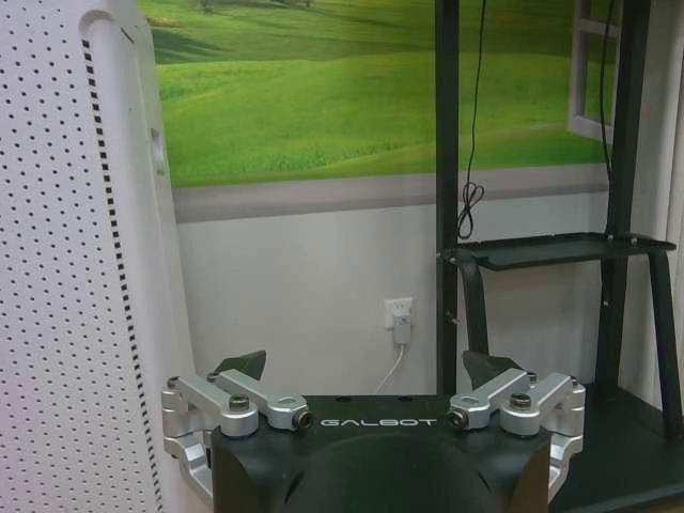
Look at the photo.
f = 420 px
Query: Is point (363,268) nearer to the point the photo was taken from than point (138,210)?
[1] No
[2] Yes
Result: [1]
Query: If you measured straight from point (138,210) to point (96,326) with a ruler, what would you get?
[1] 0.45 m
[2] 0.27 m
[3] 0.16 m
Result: [3]
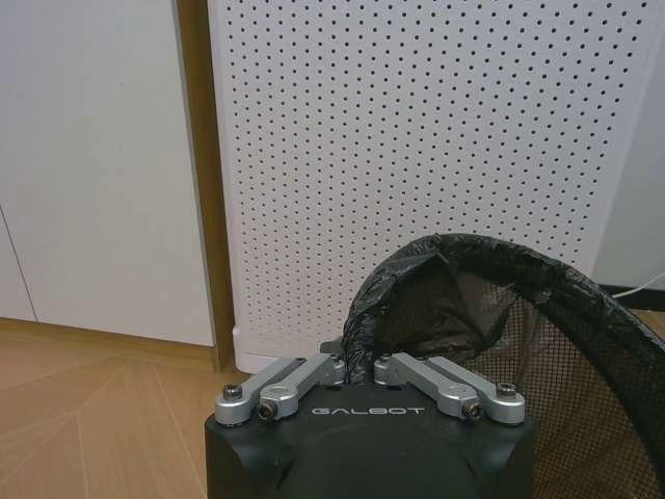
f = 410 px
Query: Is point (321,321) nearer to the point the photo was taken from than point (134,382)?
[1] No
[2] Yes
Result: [2]
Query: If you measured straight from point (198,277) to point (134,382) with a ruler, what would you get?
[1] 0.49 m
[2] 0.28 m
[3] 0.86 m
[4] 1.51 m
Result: [2]
